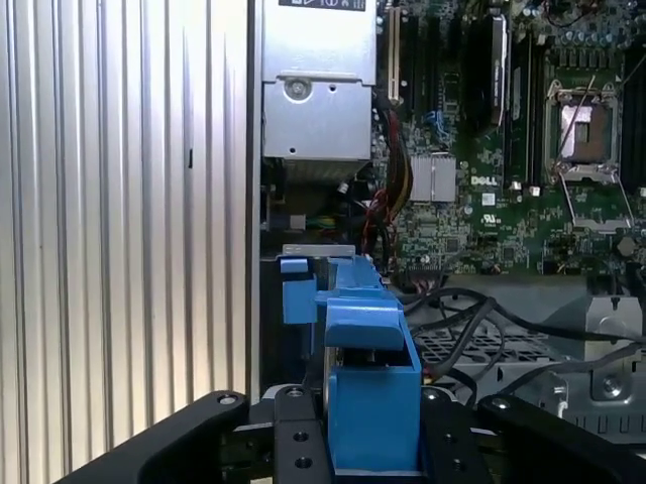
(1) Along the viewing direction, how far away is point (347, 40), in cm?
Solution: Measured from the camera, point (347, 40) is 23 centimetres away.
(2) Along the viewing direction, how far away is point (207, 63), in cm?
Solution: Measured from the camera, point (207, 63) is 38 centimetres away.
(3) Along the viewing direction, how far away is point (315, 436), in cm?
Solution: Measured from the camera, point (315, 436) is 9 centimetres away.
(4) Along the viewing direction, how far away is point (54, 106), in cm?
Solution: Measured from the camera, point (54, 106) is 37 centimetres away.
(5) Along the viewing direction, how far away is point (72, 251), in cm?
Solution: Measured from the camera, point (72, 251) is 37 centimetres away.
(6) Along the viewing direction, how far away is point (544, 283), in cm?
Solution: Measured from the camera, point (544, 283) is 41 centimetres away.
